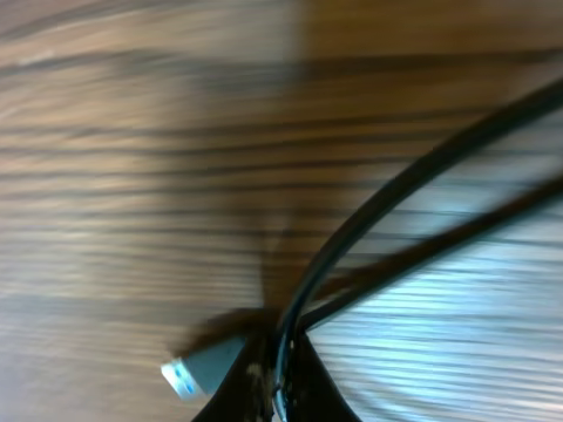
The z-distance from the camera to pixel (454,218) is 0.077 m.
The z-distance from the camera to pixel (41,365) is 0.159 m.
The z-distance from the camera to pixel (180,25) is 0.069 m.
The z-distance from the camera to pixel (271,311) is 0.104 m.
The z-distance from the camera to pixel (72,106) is 0.085 m.
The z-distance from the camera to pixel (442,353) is 0.098 m.
